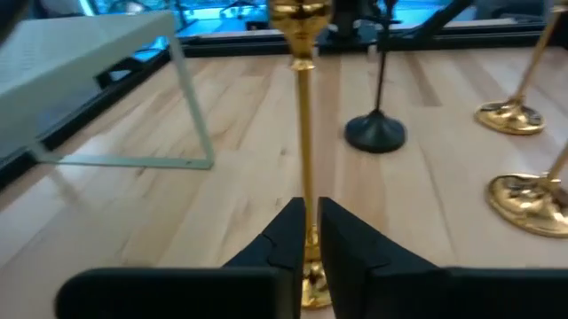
fingertips → the shiny gold candlestick seen at column 508, row 116 - 13 in
